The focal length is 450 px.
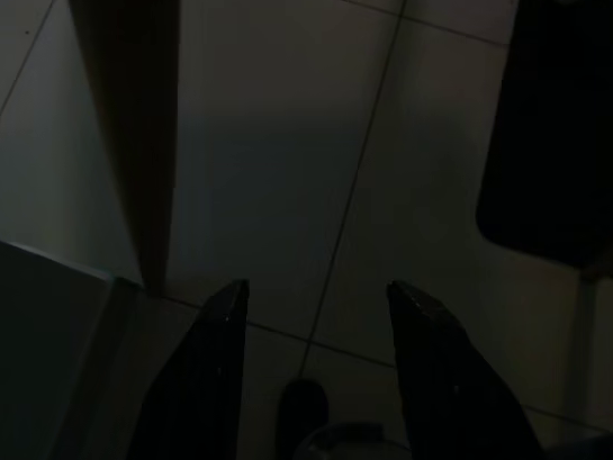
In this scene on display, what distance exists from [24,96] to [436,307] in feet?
2.80

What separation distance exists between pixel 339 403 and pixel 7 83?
75.1cm

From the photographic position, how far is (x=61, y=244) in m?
0.67

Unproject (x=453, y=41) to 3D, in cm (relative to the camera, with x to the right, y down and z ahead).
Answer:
(26.2, -33.7, 82.1)

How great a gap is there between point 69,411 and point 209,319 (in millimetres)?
597

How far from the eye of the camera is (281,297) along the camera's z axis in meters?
0.67

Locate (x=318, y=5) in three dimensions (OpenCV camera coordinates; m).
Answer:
(0.021, -0.404, 0.818)

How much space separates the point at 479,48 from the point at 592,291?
0.46 meters

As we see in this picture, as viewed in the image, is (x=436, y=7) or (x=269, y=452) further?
(x=436, y=7)

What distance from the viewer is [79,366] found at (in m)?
0.55

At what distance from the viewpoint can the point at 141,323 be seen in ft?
2.10

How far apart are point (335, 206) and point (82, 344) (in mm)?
408

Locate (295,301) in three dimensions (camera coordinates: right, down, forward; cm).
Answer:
(-1.8, 10.7, 66.5)

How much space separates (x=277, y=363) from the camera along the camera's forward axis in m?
0.64

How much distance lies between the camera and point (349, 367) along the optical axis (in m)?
0.65

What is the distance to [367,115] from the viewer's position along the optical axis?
2.509 ft

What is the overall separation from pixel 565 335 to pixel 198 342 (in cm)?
75.1

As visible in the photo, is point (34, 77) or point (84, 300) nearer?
point (84, 300)

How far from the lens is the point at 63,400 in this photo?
542 millimetres

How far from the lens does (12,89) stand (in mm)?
739
